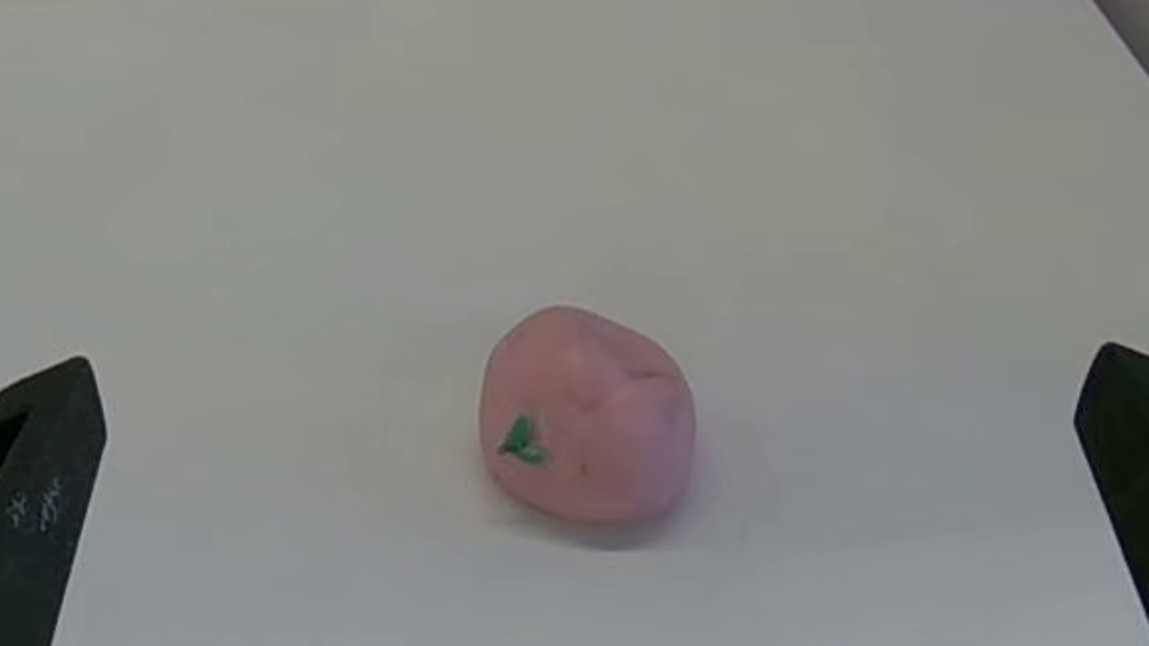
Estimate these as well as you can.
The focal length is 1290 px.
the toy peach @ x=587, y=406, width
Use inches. 2 inches
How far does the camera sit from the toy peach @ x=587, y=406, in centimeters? 32 centimeters
